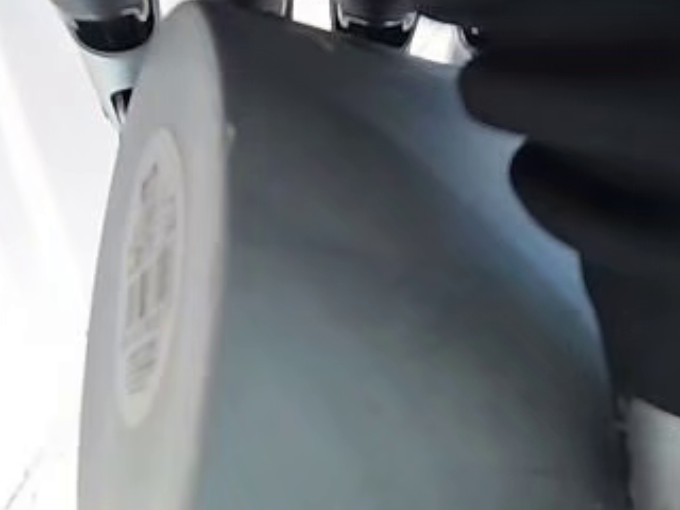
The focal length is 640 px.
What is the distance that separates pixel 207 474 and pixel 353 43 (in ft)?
0.20

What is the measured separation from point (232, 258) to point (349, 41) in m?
0.04

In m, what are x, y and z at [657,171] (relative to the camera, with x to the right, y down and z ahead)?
(0.027, -0.007, 0.053)

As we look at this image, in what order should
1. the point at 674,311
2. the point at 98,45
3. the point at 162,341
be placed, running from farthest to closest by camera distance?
the point at 98,45 > the point at 162,341 > the point at 674,311

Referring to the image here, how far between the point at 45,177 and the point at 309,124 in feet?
2.09

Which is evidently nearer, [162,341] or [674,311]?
[674,311]

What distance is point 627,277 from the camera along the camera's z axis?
0.06m

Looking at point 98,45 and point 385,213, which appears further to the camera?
point 98,45

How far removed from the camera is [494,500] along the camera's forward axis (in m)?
0.08

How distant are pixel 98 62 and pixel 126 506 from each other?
8.0 cm

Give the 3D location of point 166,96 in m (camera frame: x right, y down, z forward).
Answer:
(-0.025, -0.023, 0.095)

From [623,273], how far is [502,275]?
0.80 inches

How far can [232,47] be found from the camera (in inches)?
3.17

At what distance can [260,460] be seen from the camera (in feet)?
0.24

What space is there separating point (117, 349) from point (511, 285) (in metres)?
0.06

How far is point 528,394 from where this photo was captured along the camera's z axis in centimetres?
7.9

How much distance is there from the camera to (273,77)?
0.08 meters

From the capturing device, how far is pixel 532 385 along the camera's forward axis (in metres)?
0.08

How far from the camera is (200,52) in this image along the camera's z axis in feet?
0.27

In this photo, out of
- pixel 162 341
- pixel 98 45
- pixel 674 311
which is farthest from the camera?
pixel 98 45

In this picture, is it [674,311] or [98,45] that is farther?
[98,45]

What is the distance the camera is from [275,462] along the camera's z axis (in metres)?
0.07

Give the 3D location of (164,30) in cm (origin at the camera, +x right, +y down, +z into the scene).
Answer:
(-2.7, -3.5, 10.1)
